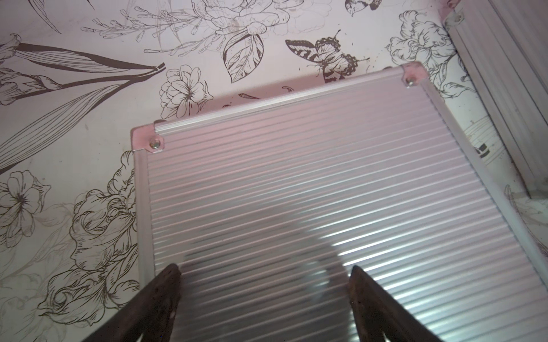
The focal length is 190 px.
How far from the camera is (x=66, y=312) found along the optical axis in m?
0.15

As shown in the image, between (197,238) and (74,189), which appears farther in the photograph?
(74,189)

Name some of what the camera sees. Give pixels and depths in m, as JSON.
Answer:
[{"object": "poker case", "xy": [296, 192], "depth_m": 0.118}]

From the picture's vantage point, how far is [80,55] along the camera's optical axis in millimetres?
214

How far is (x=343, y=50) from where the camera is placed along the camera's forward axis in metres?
0.22

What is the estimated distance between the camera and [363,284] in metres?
0.08

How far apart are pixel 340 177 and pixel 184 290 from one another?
0.364 ft

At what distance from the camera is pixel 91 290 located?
15.1 cm

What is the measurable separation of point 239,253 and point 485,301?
13.2cm

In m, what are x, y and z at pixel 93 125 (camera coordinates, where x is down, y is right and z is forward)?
(-0.039, -0.170, 0.190)

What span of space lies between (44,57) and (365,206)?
34.9 centimetres

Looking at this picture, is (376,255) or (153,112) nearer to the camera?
(376,255)

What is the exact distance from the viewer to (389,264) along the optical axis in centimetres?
10.7

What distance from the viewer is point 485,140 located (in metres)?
0.19

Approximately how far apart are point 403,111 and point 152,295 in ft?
0.57

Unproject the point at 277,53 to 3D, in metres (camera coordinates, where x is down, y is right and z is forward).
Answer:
(-0.121, 0.014, 0.217)

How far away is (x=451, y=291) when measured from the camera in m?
0.10

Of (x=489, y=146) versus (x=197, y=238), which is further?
(x=489, y=146)
